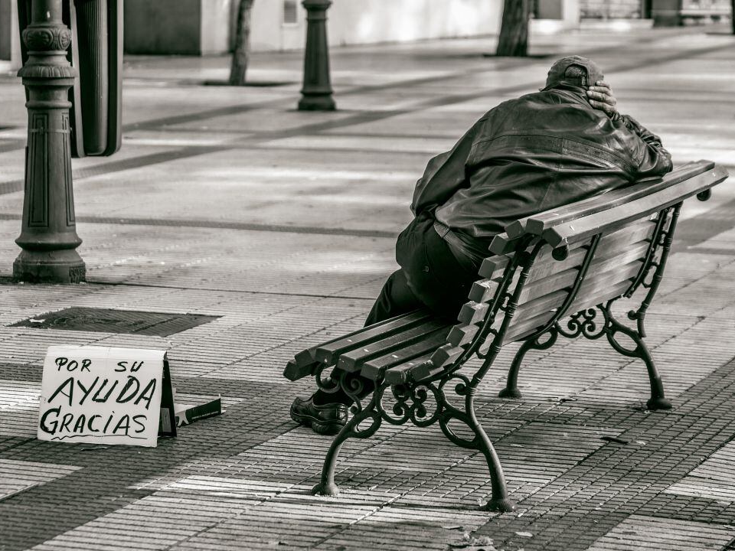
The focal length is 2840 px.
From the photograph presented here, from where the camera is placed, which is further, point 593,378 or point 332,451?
point 593,378

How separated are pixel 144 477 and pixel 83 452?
1.71ft

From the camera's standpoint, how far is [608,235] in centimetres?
969

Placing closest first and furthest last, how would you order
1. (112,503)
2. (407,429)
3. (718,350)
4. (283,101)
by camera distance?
(112,503) → (407,429) → (718,350) → (283,101)

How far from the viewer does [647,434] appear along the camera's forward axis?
10171 millimetres

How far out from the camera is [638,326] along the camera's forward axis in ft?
36.1

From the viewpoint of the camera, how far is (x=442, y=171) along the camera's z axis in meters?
9.55

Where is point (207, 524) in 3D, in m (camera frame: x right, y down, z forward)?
(-0.46, 0.72, 8.16)

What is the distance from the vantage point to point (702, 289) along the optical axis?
15342 mm

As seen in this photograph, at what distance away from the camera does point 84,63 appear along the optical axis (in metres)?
15.9

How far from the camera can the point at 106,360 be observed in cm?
947

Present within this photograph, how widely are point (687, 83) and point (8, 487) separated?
37.1 meters

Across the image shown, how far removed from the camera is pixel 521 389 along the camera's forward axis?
11.3 m

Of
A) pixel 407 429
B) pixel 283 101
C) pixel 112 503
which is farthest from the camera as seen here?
pixel 283 101

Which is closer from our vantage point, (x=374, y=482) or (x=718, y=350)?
(x=374, y=482)

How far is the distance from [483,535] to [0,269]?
8.22 m

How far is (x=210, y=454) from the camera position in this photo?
951cm

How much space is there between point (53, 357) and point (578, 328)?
2.29 metres

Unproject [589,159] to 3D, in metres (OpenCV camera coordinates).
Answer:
(0.73, -0.38, 9.38)

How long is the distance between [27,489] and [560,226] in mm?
1846

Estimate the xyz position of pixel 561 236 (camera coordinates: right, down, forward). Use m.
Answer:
(0.56, -0.11, 8.23)

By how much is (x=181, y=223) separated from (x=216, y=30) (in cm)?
3934
